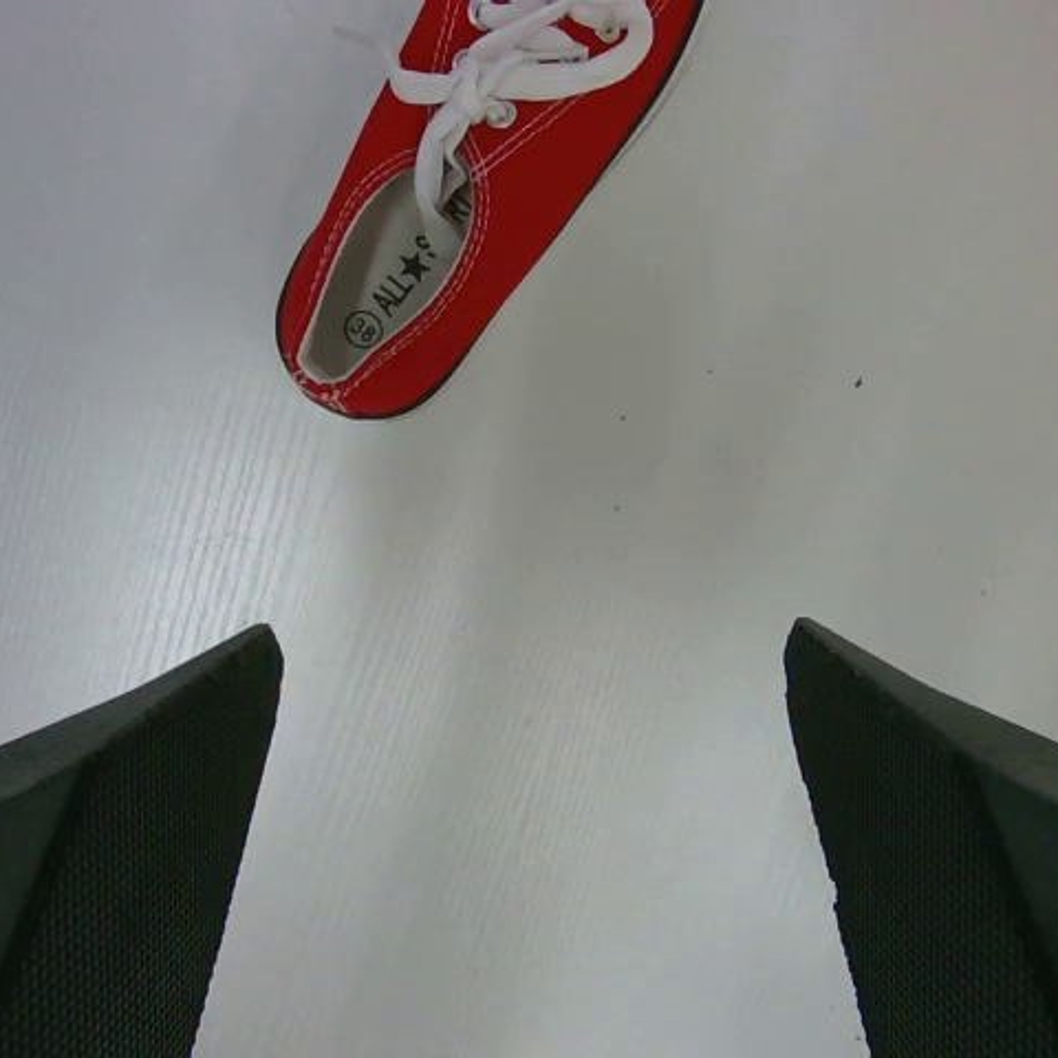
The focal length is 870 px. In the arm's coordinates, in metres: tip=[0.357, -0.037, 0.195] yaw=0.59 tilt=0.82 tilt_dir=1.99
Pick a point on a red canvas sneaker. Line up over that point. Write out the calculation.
Red canvas sneaker: pixel (510, 104)
Where the gripper would land: (445, 548)
Gap right in the picture ≈ 0.016 m
Gap up in the picture ≈ 0.139 m
Picture right, in the arm's axes = (cos(yaw), sin(yaw)) = (cos(0.59), sin(0.59)) = (0.831, 0.556)
Picture up, in the arm's axes = (-sin(yaw), cos(yaw)) = (-0.556, 0.831)
Move = gap right × picture right + gap up × picture up = 0.016 × (0.831, 0.556) + 0.139 × (-0.556, 0.831) = (-0.064, 0.124) m
Goal = tip + move = (0.357, -0.037) + (-0.064, 0.124) = (0.293, 0.087) m
Length of the move = √((-0.064)² + 0.124²) = 0.140 m
Lined up before moving (within 0.02 m)? 0.140 ≥ 0.02, so no
